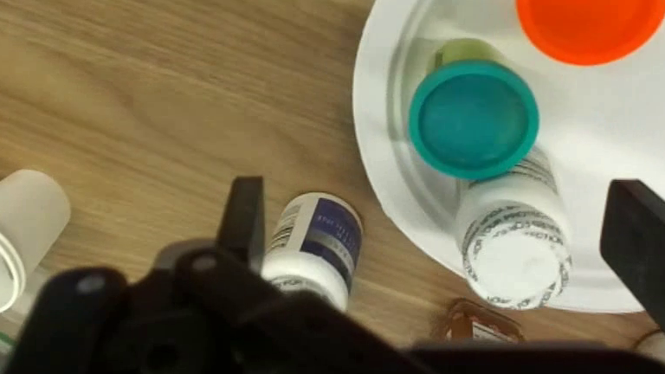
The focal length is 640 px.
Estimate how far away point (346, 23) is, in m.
0.302
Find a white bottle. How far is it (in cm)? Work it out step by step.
Position in the image: (511, 220)
Edges: (493, 180), (536, 307)
Span in pixels = sqrt((536 - 493)^2 + (307 - 180)^2) = 134 px
Real span ≈ 5.1 cm
Distance = focal length * real span / span in pixels = 640 * 5.1 / 134 = 24.4 cm
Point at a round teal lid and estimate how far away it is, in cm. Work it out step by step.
Position in the image: (473, 107)
Edges: (409, 120), (539, 120)
Span in pixels = 539 - 409 = 130 px
Real span ≈ 4.9 cm
Distance = focal length * real span / span in pixels = 640 * 4.9 / 130 = 24.1 cm
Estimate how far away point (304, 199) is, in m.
0.338
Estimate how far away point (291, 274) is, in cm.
28.5
